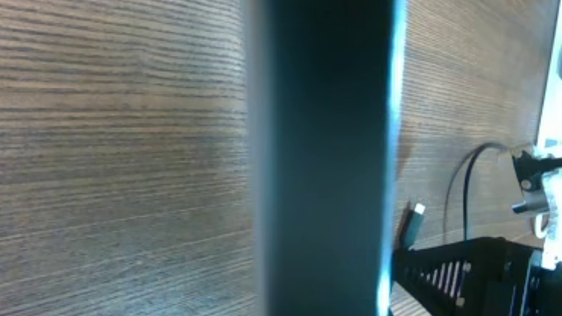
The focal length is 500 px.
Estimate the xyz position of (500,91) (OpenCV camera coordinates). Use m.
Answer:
(0.209, -0.062, 0.447)

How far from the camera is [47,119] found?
0.163 m

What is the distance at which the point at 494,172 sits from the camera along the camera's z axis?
0.469 m

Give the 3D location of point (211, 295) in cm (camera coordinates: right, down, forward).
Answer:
(-3.0, 6.1, 22.8)

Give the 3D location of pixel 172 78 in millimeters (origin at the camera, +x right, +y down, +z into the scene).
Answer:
(-41, -31, 192)

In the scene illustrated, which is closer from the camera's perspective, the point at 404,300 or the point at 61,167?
the point at 61,167

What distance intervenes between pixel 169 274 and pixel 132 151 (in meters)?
0.055

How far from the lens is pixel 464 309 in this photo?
279 mm

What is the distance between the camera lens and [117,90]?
0.581 ft

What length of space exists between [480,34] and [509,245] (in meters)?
0.197

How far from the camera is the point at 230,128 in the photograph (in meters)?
0.217

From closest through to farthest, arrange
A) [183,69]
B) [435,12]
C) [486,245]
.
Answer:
[183,69] → [486,245] → [435,12]

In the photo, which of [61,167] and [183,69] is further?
[183,69]

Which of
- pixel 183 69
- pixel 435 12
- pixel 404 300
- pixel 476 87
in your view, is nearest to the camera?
pixel 183 69

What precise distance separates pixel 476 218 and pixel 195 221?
328mm

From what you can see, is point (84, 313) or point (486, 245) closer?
point (84, 313)

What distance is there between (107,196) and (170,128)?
0.034 metres

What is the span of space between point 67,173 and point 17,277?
0.115 ft

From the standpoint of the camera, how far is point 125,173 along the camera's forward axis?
18.6cm

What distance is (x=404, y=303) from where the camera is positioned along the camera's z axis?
0.371m

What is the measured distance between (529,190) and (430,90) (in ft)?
0.327

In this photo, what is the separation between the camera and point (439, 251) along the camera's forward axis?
307 millimetres

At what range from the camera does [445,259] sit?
30.3 centimetres
